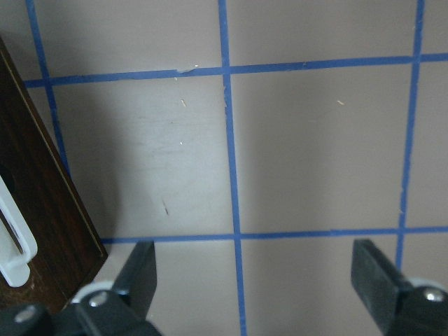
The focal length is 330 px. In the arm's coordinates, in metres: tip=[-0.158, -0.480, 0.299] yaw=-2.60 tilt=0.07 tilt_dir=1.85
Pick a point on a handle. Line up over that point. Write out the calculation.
Handle: at (15, 269)
Spot straight below the gripper: (247, 136)
Gap right in the picture: about -0.230 m
Gap up in the picture: about -0.101 m
Picture right, in the arm's axes = (cos(yaw), sin(yaw)) = (cos(-2.60), sin(-2.60)) = (-0.857, -0.516)
Picture up, in the arm's axes = (-sin(yaw), cos(yaw)) = (0.516, -0.857)
Move = gap right * picture right + gap up * picture up = -0.230 * (-0.857, -0.516) + (-0.101) * (0.516, -0.857) = (0.145, 0.205) m
New position = tip + move = (-0.158, -0.480) + (0.145, 0.205) = (-0.013, -0.275) m
Distance to move = sqrt(0.145^2 + 0.205^2) = 0.251 m
Lined up to begin with (within 0.02 m)? 0.251 >= 0.02, so no
